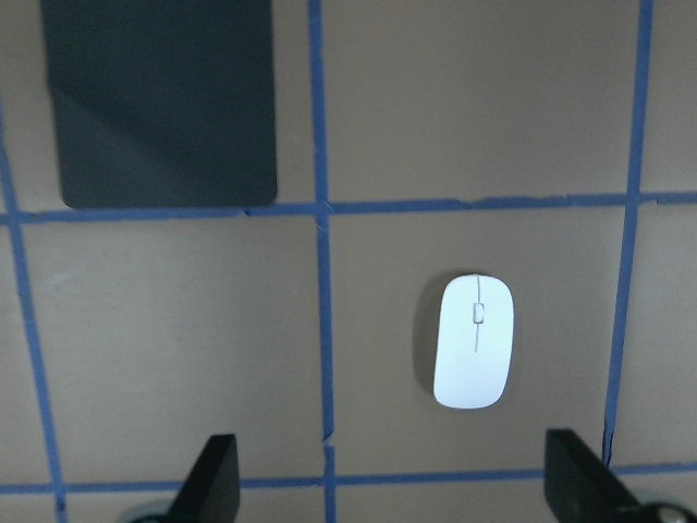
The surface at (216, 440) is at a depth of 0.139 metres.
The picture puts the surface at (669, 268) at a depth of 0.406 metres.
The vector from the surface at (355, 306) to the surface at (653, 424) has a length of 0.282 metres.
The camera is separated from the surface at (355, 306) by 0.410 metres.
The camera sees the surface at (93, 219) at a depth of 0.391 metres.
